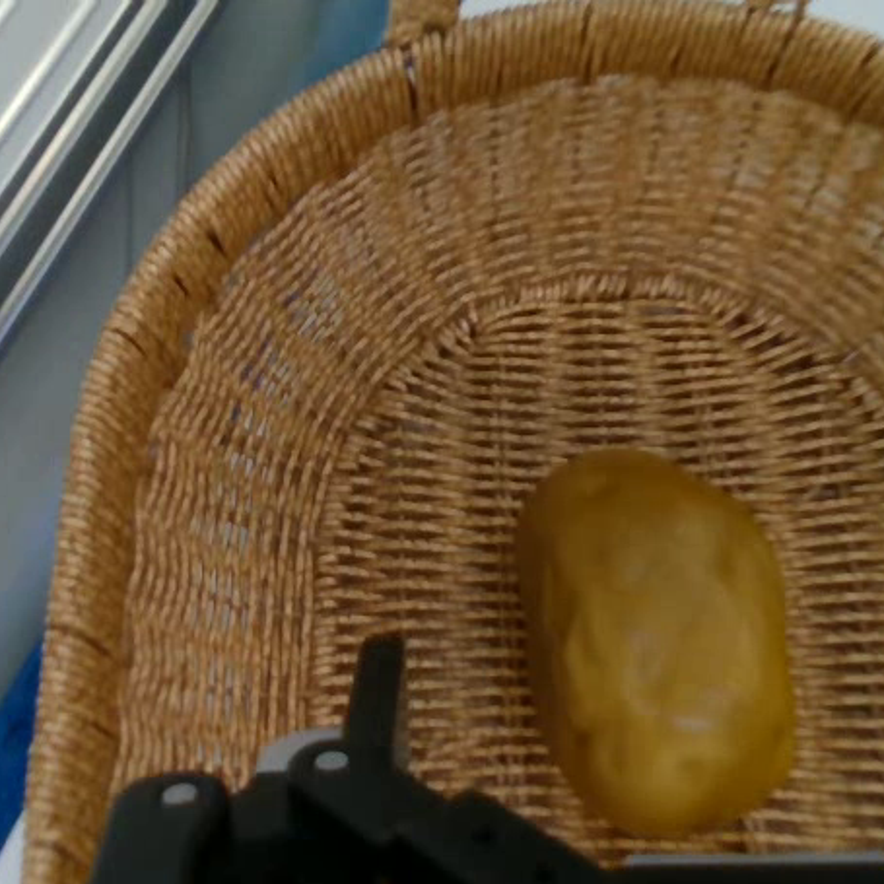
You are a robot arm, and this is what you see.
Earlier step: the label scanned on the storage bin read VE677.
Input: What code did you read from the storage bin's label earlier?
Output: VE677
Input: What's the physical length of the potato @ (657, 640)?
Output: 9.3 cm
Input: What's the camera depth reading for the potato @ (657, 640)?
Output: 26.1 cm
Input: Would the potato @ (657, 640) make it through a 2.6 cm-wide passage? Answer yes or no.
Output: No
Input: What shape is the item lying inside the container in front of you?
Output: It is a rounded, slightly lumpy oblong.
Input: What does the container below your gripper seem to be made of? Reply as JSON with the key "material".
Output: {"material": "woven wicker"}
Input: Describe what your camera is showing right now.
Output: A yellow-brown potato lies in a woven basket, with part of a black gripper visible at the bottom edge.
